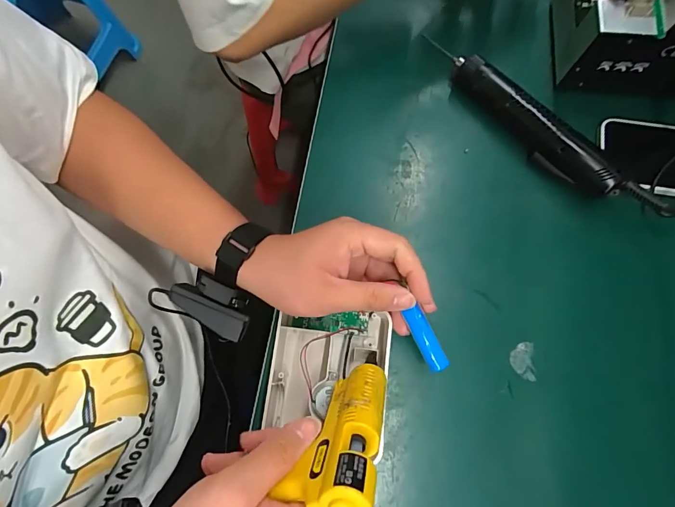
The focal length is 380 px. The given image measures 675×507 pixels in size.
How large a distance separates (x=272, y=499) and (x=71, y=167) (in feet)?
1.038

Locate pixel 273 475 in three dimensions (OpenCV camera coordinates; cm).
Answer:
(-3.9, 13.4, 22.9)

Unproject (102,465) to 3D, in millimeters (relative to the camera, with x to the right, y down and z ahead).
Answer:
(-195, 175, 315)

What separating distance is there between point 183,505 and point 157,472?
229 mm

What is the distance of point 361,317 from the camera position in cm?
34.7

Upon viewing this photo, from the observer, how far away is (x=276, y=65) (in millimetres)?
570

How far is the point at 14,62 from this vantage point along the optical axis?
27.3 centimetres

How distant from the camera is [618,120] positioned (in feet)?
1.329

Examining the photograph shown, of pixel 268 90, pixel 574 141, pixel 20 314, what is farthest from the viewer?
pixel 268 90

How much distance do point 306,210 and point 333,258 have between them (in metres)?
0.123

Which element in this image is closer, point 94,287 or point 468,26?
point 94,287

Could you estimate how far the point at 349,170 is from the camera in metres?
0.411

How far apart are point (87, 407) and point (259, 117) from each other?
0.855 metres

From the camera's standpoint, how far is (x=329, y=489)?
205 millimetres

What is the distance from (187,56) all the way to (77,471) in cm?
135.7

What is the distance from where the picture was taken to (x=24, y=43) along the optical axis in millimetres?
289

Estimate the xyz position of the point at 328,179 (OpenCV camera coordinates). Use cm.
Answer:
(-1.0, -8.1, 41.3)

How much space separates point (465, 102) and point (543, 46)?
5.32 inches

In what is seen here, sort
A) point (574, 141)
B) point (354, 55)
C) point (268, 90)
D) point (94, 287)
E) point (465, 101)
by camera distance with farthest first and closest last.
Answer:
point (268, 90), point (354, 55), point (465, 101), point (574, 141), point (94, 287)

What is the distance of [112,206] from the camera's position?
0.355 m

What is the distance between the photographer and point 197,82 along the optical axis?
134.1cm

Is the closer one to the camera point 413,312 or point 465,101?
point 413,312

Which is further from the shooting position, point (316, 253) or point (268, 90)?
point (268, 90)
